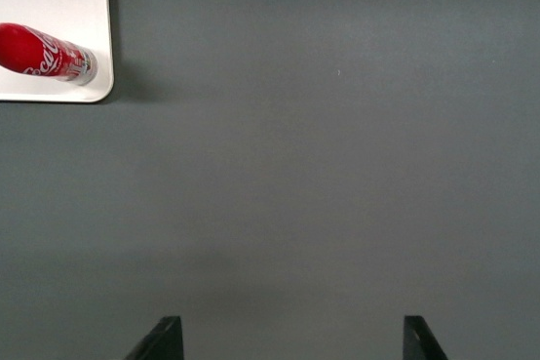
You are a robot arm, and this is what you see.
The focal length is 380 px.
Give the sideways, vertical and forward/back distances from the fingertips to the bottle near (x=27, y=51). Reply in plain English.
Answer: 0.278 meters left, 0.167 meters up and 0.241 meters forward in the gripper frame.
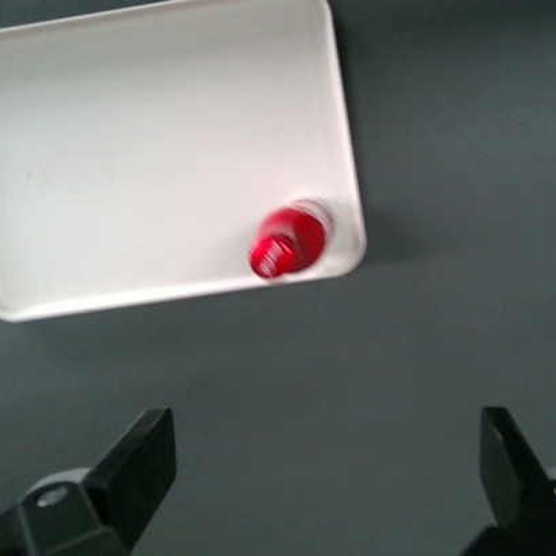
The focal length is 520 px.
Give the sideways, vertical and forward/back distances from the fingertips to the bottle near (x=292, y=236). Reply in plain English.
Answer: 0.034 meters left, 0.028 meters up and 0.211 meters forward in the gripper frame.
